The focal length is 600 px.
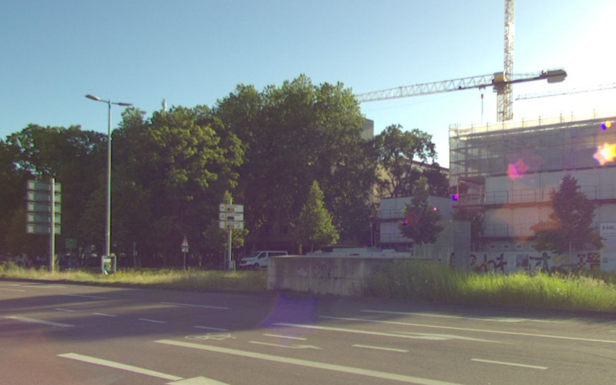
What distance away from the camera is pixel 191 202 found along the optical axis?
240 ft

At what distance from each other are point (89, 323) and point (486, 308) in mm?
8671

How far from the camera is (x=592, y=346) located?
8360 mm

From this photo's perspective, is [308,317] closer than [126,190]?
Yes

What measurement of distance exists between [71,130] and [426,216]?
58693 mm

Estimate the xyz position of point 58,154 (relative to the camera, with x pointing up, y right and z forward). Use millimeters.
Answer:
(4419, -30683, 76720)

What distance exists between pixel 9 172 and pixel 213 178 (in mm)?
36191

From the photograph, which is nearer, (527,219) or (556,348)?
(556,348)

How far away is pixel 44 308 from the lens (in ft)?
54.9

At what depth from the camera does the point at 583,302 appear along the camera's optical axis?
479 inches

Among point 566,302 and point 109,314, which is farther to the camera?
point 109,314

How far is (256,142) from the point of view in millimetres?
80362

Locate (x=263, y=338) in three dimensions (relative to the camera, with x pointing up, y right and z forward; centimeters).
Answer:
(-240, -74, 1004)

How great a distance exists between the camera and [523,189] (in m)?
51.3

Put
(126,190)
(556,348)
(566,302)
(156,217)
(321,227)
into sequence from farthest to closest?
1. (156,217)
2. (126,190)
3. (321,227)
4. (566,302)
5. (556,348)

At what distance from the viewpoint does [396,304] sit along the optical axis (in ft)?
49.3

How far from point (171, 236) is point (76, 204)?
20.8 m

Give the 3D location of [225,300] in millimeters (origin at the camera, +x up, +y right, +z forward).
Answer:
(-3106, -2408, 17662)

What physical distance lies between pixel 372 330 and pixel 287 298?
756 centimetres

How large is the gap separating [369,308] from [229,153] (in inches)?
2486

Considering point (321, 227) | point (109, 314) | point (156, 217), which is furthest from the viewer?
point (156, 217)

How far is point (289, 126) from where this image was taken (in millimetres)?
79971

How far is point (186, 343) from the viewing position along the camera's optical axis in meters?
9.58
